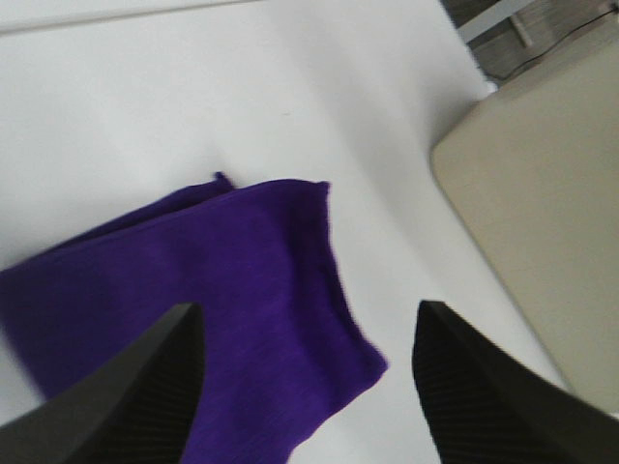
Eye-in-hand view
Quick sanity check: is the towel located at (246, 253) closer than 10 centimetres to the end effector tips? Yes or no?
no

